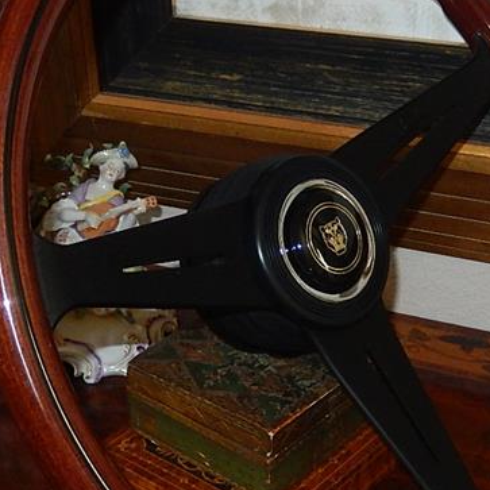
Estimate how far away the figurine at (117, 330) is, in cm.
64.9
